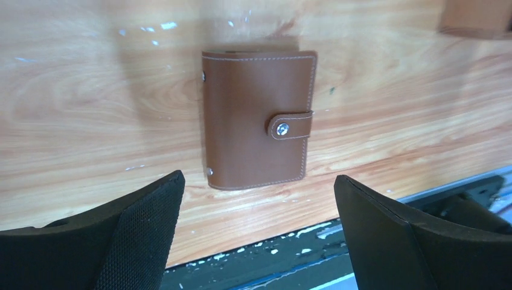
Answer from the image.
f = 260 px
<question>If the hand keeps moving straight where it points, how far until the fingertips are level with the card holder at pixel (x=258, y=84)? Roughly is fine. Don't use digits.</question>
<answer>sixty-two millimetres</answer>
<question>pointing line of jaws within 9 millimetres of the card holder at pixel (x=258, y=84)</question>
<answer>no</answer>
